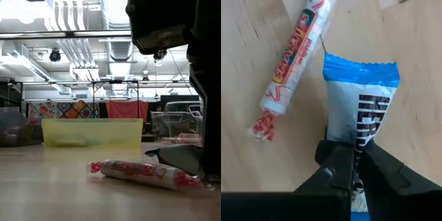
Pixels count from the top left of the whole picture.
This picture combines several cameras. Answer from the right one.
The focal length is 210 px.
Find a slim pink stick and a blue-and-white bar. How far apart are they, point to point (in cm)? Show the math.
Slim pink stick: pixel (293, 64), depth ~ 8.7 cm
Blue-and-white bar: pixel (361, 106), depth ~ 8.3 cm
Difference across the image ~ 3.3 cm
Depth difference = 8.7 - 8.3 = 0.4 cm
Straight-line distance = sqrt(difference across the image**2 + depth difference**2) = sqrt(3.3**2 + 0.4**2) = 3.3 cm
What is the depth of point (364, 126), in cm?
8.6
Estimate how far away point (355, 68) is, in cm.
8.2
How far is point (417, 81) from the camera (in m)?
0.103
